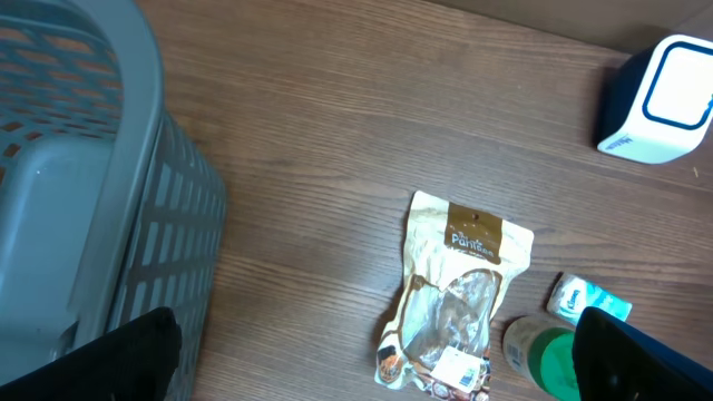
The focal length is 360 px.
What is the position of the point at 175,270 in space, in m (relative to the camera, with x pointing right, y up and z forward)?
(-0.138, -0.052, 0.272)

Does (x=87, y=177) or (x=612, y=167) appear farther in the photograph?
(x=612, y=167)

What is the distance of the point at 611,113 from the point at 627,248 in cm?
17.1

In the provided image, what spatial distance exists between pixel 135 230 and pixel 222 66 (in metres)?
0.35

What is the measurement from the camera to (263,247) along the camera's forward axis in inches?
16.84

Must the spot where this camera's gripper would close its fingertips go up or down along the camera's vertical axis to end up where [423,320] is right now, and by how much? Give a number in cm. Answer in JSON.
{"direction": "down", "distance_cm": 10.0}

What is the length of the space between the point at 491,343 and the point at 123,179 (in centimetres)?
41.5

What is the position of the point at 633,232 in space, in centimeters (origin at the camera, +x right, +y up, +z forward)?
(34.6, -3.8, 45.1)

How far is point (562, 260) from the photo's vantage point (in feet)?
1.45

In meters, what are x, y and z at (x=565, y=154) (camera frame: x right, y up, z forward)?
(0.264, 0.061, 0.459)

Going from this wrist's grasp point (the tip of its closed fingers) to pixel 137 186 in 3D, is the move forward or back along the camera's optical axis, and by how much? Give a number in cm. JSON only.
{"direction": "forward", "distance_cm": 6.2}

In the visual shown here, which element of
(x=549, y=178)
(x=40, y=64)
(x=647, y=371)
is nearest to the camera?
(x=647, y=371)

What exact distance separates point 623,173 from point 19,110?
0.66 meters

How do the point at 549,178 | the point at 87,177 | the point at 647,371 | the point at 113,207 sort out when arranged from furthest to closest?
1. the point at 549,178
2. the point at 87,177
3. the point at 113,207
4. the point at 647,371

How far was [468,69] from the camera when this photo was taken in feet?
1.54

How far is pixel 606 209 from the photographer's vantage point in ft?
1.49

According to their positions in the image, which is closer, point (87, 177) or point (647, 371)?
point (647, 371)

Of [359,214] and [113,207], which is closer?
[113,207]

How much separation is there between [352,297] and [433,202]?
5.89 inches

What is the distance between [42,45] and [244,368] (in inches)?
13.79

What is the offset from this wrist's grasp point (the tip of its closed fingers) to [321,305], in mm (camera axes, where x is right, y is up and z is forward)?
(-42, -88, 327)

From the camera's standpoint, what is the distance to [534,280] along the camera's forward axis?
0.44m

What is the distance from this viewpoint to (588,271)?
442mm

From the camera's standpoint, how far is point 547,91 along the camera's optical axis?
1.539 ft

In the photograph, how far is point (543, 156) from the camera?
458 millimetres

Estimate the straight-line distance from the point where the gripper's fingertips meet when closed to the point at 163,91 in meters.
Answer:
0.14

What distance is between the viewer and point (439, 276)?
40.8 cm
